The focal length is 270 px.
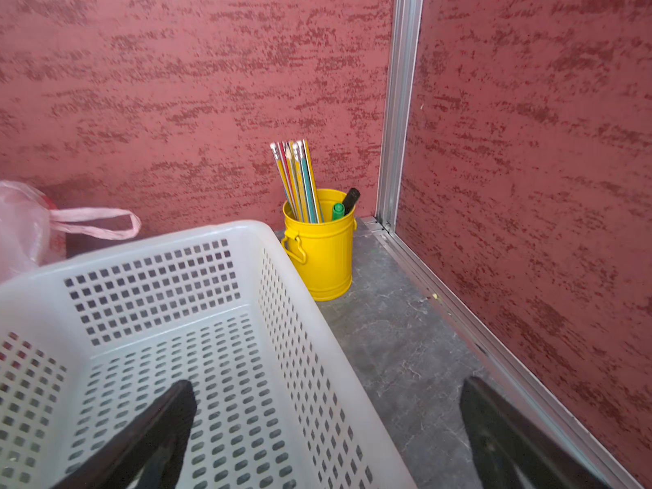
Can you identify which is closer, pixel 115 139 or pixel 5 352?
pixel 5 352

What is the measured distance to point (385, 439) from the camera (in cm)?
14.6

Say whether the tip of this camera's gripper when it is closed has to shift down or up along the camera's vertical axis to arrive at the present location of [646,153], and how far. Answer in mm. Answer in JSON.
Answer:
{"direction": "up", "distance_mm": 114}

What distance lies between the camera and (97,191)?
0.413 meters

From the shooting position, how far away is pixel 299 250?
0.328 meters

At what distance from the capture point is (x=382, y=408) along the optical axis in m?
0.260

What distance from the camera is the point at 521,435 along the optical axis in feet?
0.219

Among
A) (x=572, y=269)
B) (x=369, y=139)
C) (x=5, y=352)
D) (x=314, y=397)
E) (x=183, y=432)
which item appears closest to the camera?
(x=183, y=432)

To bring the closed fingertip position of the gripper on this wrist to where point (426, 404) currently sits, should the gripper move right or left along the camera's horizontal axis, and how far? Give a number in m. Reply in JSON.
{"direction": "right", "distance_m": 0.096}

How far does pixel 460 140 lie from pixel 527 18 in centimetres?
13.4

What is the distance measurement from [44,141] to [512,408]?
1.794 ft

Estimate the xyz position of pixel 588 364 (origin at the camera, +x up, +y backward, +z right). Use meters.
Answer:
(-0.113, -0.280, 0.263)

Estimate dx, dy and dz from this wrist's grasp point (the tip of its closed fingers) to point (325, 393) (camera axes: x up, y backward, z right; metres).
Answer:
(-0.047, -0.094, 0.000)

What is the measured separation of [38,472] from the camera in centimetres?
21.5

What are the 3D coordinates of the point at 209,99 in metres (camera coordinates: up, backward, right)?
(0.202, -0.403, -0.173)

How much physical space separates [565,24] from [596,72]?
53 millimetres

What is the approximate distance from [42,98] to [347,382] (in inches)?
19.08

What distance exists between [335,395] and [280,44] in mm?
434

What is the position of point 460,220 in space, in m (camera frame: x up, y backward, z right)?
(0.033, -0.412, 0.200)

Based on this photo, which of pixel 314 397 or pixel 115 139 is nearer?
pixel 314 397

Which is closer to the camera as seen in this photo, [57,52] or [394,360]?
[394,360]

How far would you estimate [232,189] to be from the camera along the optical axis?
47.8 centimetres

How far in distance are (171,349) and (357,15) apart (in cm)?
50.2

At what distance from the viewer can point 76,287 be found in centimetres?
27.9

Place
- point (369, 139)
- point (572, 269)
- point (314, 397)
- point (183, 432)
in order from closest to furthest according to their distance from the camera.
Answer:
point (183, 432), point (314, 397), point (572, 269), point (369, 139)

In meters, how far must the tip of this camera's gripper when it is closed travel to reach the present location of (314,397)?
0.125

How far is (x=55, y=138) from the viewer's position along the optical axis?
0.366 meters
